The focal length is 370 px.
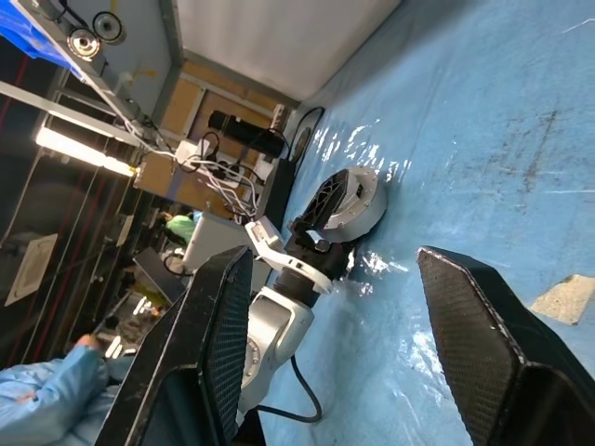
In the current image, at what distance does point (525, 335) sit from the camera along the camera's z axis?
64 millimetres

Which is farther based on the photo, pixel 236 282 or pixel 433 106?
pixel 433 106

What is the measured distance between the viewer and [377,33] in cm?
65.9

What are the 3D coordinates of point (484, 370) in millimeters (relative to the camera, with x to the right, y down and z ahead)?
(37, 27, 69)

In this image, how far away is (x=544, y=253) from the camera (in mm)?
195

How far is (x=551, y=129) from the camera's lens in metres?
0.222

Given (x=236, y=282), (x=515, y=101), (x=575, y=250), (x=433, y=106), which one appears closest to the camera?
(x=236, y=282)

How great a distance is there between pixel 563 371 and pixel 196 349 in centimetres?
6.1

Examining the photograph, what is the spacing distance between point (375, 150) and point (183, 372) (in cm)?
45.1

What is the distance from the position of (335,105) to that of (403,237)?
498 millimetres

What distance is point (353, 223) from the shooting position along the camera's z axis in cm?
37.4

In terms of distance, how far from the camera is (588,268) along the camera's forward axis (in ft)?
0.562

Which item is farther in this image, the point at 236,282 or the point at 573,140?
the point at 573,140

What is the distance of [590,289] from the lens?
0.163 metres

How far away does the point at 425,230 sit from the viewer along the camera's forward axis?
30.5 centimetres

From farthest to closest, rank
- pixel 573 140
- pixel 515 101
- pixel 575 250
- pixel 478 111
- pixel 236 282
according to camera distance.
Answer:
pixel 478 111, pixel 515 101, pixel 573 140, pixel 575 250, pixel 236 282

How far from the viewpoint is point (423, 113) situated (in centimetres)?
39.1

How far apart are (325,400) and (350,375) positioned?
0.144 feet

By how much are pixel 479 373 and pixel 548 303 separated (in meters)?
0.139

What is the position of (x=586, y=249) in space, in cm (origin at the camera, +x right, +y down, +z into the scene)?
(14.2, 1.1, 17.5)

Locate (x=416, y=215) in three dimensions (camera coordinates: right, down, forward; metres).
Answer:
(0.111, -0.010, 0.325)

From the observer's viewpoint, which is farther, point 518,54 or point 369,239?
point 369,239

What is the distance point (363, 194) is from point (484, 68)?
0.155 meters
